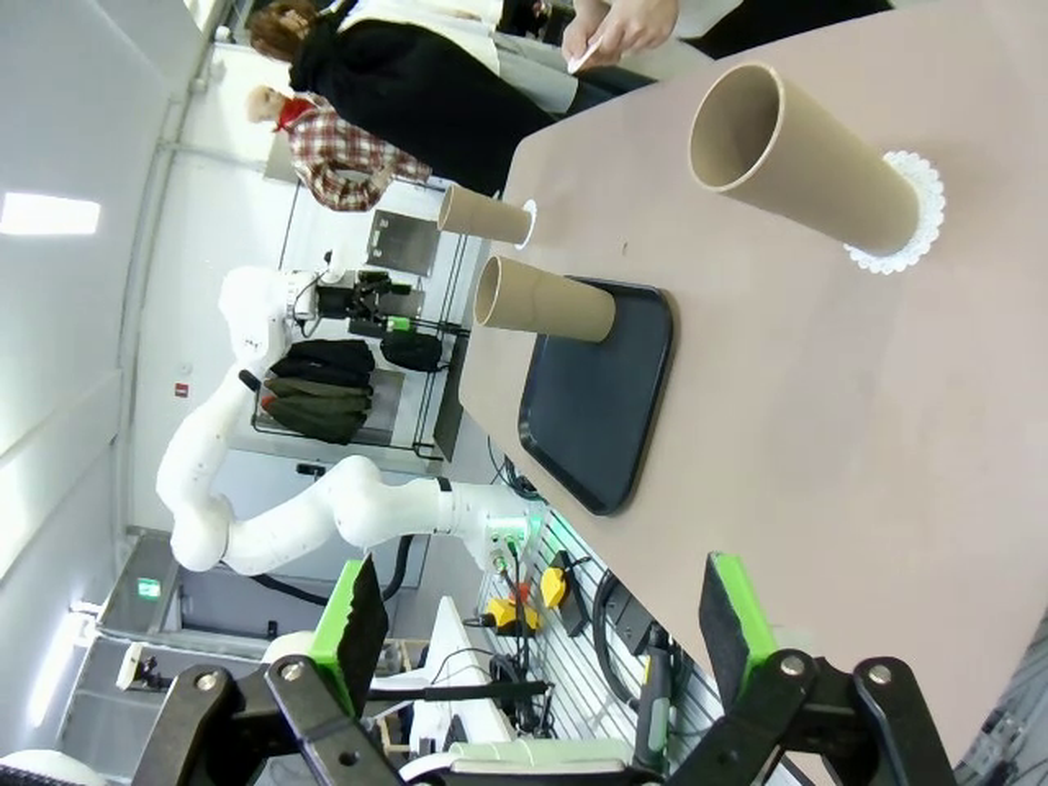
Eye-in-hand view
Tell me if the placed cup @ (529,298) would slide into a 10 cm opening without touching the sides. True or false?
True.
